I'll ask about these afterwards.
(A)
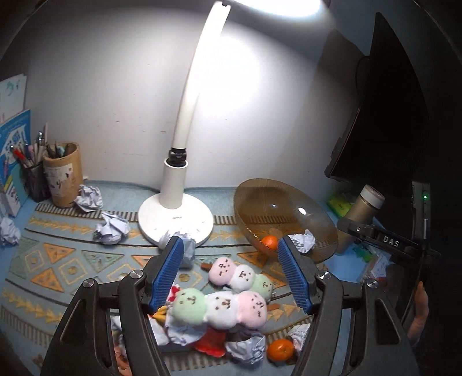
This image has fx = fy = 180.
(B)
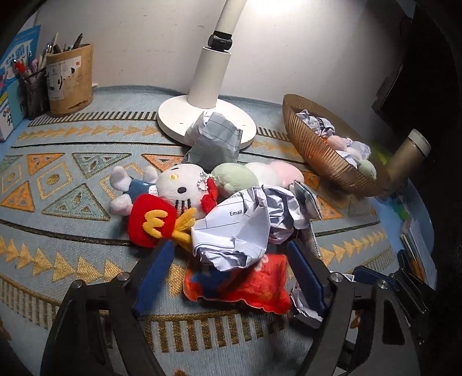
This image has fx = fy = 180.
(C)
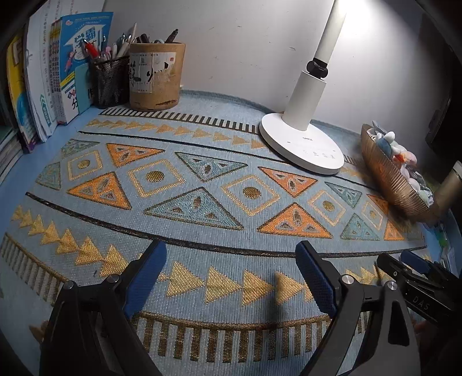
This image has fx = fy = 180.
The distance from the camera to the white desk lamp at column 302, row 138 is 10.2 inches.
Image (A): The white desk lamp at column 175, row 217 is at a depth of 13.7 inches.
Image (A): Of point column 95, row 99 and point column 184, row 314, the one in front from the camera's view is point column 184, row 314.
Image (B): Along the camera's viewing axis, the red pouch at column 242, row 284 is 4.4 inches out.
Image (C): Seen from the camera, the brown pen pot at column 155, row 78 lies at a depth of 8.5 inches.
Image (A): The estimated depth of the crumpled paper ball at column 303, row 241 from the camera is 13.7 inches.
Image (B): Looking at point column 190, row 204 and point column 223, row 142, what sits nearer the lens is point column 190, row 204.
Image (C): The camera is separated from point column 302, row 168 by 9.1 inches.
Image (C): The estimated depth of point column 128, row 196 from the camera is 5.7 inches.
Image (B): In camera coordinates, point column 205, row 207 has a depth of 5.1 inches.
